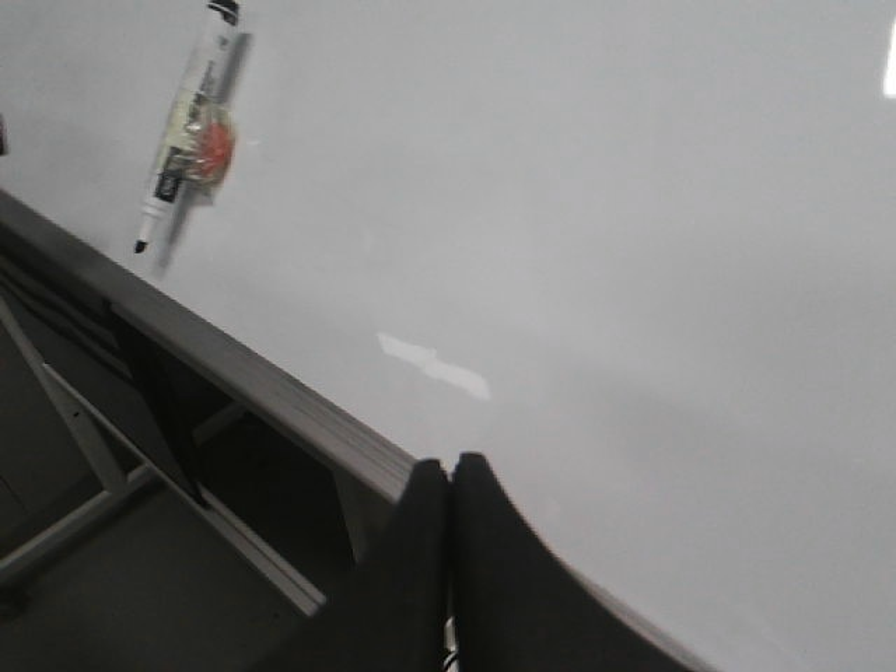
1. How far apart sideways are the gripper tips and the whiteboard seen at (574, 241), and in what direction? In metres, please. Reply in plain English.
Approximately 0.046 meters to the right.
2. How far is the white marker from my fingertips? In metres, please. Reply in plain English.
Close to 0.325 meters.
3. How far does the hand need to go straight ahead to be even with the whiteboard? In metres, please. Reply in plain English.
0.149 meters along the approach axis.
